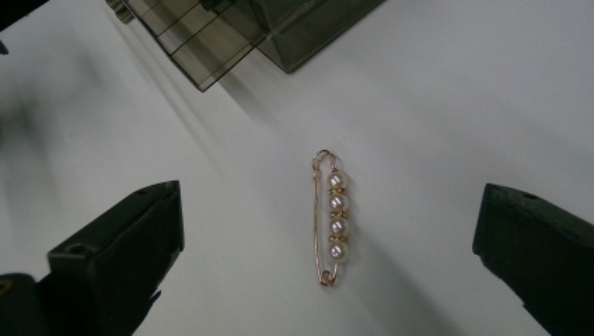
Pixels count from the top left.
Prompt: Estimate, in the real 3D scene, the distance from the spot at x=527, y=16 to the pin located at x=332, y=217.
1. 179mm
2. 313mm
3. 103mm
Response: 1. 179mm

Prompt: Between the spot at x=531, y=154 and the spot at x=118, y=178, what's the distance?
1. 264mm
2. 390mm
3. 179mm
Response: 1. 264mm

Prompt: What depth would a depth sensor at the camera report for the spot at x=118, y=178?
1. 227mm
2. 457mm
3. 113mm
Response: 1. 227mm

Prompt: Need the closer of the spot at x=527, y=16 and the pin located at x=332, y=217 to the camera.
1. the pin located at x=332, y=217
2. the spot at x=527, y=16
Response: 1. the pin located at x=332, y=217

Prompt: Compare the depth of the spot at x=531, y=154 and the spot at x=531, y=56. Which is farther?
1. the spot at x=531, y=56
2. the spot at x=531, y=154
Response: 1. the spot at x=531, y=56

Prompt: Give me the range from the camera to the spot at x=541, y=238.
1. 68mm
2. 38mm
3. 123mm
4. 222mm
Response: 1. 68mm

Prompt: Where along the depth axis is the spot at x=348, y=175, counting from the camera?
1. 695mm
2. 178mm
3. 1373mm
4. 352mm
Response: 2. 178mm

